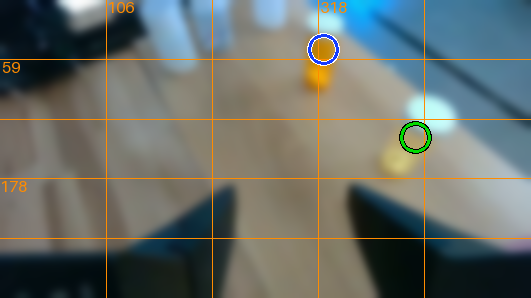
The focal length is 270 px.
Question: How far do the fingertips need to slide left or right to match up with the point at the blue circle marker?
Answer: Roughly 29 mm to the right.

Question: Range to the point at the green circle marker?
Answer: Looks like 151 mm.

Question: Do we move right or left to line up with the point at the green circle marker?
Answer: The point at the green circle marker? right.

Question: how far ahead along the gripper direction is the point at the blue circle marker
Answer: I'd say 122 mm.

